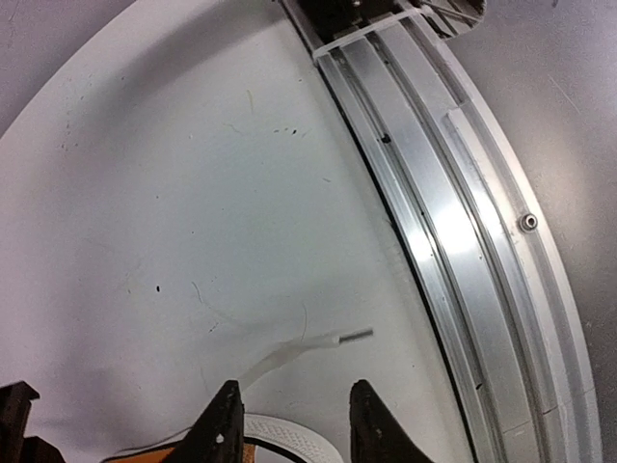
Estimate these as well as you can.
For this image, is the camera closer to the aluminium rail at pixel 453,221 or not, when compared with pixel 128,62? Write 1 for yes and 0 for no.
1
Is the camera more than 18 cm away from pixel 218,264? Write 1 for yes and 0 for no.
1
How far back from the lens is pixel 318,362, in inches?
8.0
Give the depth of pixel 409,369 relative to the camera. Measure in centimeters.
18.7
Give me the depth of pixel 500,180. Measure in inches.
6.8
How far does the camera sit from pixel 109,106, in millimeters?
298
